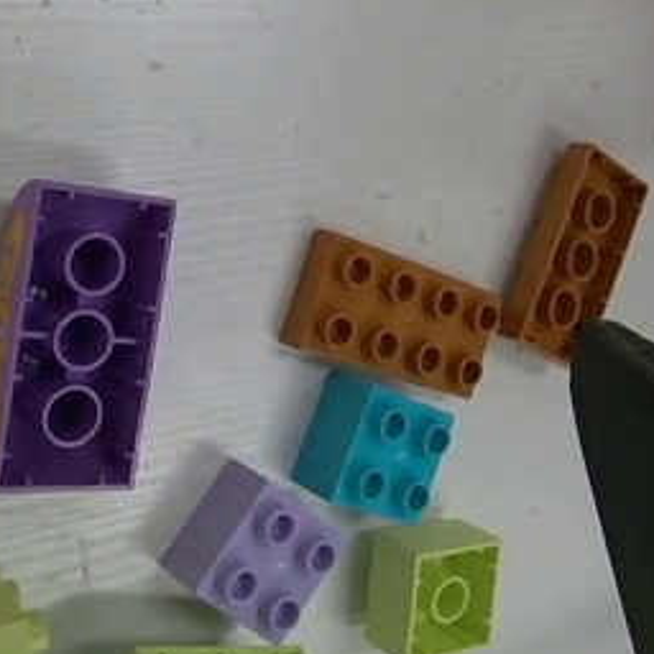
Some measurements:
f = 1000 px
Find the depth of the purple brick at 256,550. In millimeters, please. Somewhere near 241 mm.
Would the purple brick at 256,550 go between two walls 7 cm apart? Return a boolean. True
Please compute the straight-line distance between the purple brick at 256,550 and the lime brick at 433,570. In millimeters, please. It's about 63 mm.
